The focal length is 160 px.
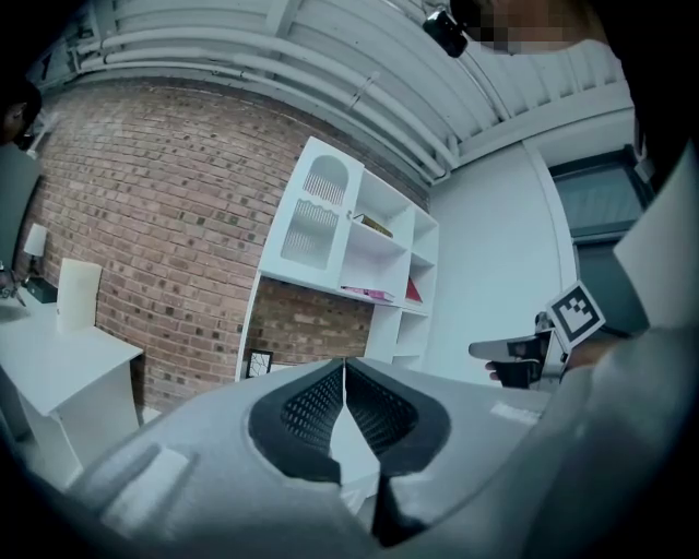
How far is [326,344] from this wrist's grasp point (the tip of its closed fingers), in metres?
0.92

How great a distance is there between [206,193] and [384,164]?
4.536 ft

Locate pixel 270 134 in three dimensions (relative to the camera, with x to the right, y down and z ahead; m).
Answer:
(-0.503, -0.925, 0.817)

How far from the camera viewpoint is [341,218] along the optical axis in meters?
0.67

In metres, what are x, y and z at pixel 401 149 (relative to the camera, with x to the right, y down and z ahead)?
(0.467, -1.119, 1.194)

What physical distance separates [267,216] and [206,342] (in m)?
0.72

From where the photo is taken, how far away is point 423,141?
49.97 inches

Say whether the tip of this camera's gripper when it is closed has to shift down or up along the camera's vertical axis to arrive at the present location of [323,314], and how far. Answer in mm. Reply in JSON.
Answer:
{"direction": "down", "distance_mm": 172}

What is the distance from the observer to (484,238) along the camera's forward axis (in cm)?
105.4

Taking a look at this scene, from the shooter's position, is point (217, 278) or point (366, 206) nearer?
point (217, 278)

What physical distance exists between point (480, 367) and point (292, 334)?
4.101ft

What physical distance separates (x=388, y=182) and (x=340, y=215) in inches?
36.31

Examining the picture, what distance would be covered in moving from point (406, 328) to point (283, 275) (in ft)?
3.00

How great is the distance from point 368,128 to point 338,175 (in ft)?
2.64

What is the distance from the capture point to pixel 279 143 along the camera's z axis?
0.85m

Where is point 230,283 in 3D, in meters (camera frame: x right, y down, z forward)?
(-0.579, 0.032, 0.721)

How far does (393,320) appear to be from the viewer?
86.6 centimetres

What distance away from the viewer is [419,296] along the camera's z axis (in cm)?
105.8

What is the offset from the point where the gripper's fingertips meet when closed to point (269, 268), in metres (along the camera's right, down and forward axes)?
(-0.274, -0.084, 0.419)

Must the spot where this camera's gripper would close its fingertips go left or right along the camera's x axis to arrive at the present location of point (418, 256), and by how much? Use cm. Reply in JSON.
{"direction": "right", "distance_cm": 41.8}

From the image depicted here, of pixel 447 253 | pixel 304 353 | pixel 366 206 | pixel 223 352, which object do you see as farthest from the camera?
pixel 447 253

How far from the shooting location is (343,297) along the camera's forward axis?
40.32 inches

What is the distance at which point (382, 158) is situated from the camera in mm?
1299

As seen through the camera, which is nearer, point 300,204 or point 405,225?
point 300,204

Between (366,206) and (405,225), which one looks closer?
(405,225)

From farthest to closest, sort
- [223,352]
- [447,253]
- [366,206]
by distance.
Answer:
[447,253] > [366,206] > [223,352]

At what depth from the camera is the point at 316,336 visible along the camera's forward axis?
925mm
